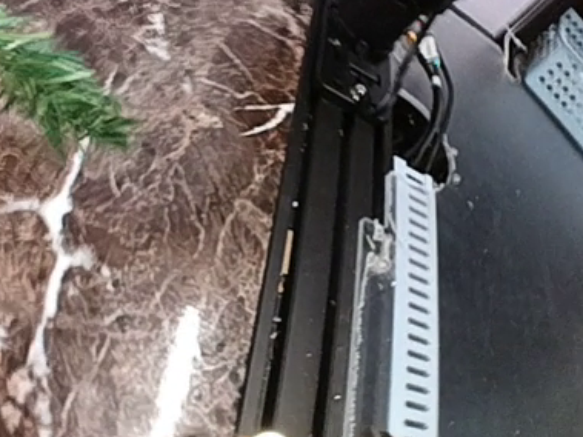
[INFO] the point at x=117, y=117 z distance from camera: 16.0 centimetres
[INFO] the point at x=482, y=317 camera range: 36.0 centimetres
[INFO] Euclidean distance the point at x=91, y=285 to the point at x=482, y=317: 26.6 centimetres
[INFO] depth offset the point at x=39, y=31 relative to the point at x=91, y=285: 4.4 centimetres
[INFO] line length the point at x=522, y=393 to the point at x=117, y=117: 33.3 centimetres
